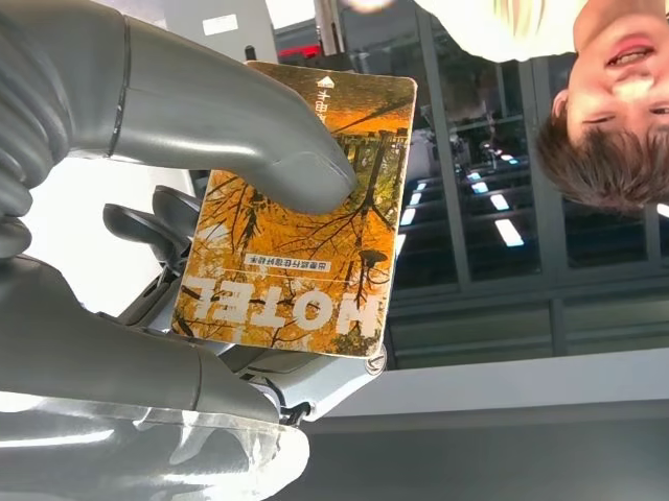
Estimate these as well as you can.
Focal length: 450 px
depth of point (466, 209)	117.1 in.
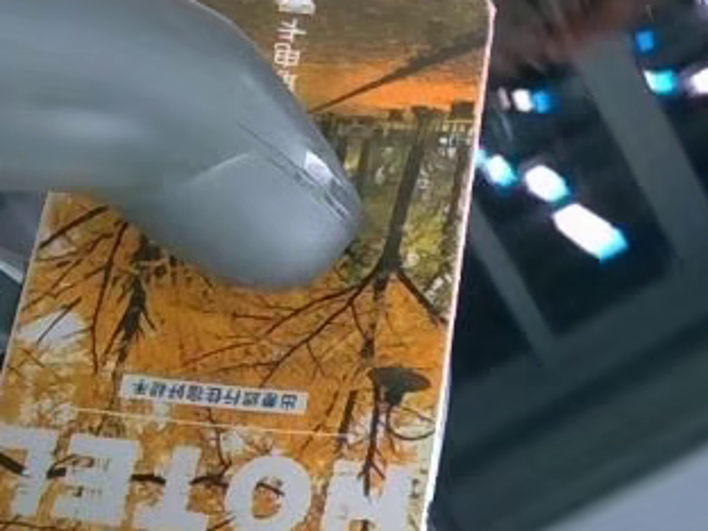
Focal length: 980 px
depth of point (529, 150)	125.7 in.
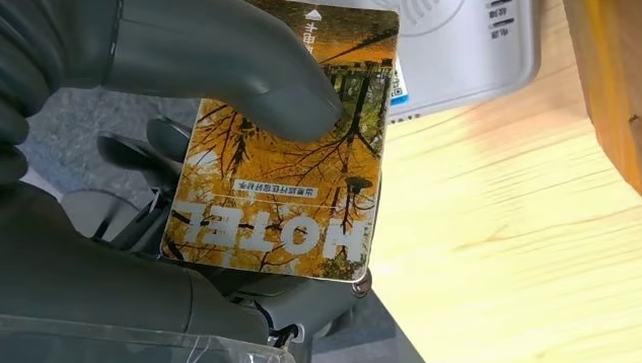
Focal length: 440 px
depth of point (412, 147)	8.8 in.
